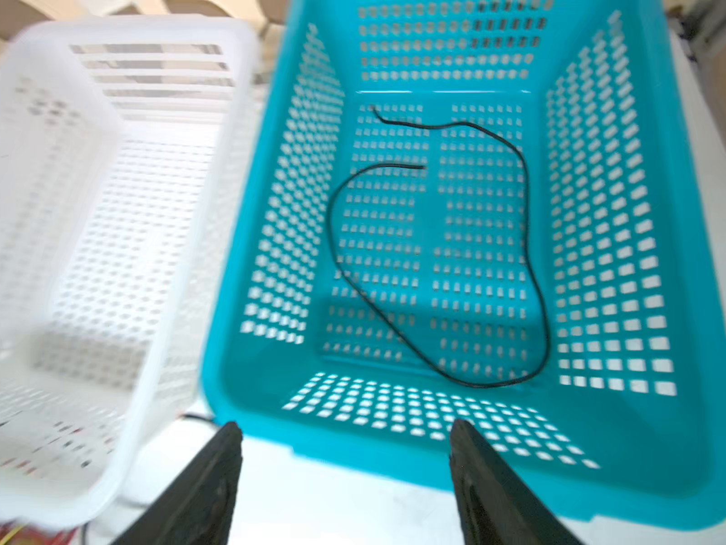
Input: Quick one: the teal basket near column 696, row 283 nearer the lens than point column 532, row 75?
Output: yes
Input: Order point column 120, row 23 and point column 134, row 206 by distance to the camera: which is closest?
Output: Point column 120, row 23 sits closer.
Input: Is point column 466, row 286 at less than 10 centimetres from the camera?
Output: no
Input: Measure the teal basket near column 696, row 283 to point column 120, row 23, straight line. A rough figure will do.
Output: 46 centimetres or so.
